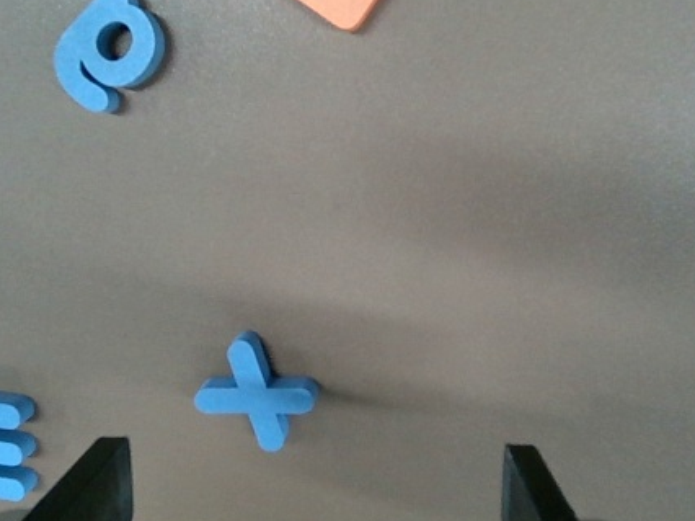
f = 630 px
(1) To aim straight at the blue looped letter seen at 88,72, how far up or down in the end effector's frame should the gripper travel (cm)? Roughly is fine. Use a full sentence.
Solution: In the eye-in-hand camera, the up/down gap between the gripper's aim and the blue looped letter seen at 88,72 is 11 centimeters up.
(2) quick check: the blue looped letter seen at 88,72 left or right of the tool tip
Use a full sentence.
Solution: The lateral correction needed for the blue looped letter seen at 88,72 is to the left.
